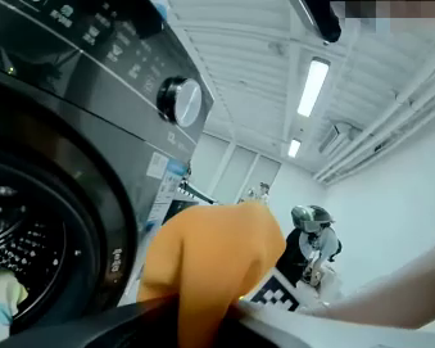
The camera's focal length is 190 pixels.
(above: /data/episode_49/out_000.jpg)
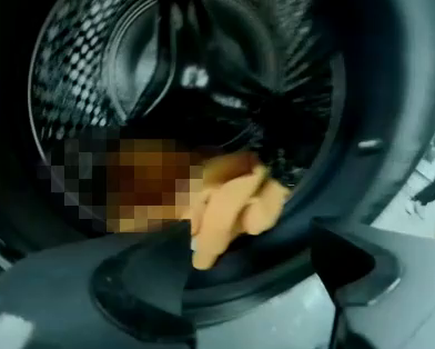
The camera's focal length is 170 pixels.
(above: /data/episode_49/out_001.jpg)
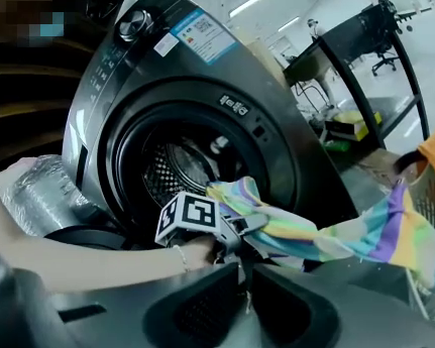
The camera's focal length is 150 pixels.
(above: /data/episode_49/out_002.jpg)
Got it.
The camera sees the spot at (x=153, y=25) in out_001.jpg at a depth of 307 millimeters.
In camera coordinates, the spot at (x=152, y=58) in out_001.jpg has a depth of 362 millimeters.
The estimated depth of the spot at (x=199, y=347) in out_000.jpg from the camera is 72 millimeters.
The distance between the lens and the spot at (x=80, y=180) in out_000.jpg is 168 millimeters.
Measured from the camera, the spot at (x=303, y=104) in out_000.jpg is 2408 millimeters away.
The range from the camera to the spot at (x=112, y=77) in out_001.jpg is 366 millimeters.
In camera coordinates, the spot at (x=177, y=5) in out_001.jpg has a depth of 280 millimeters.
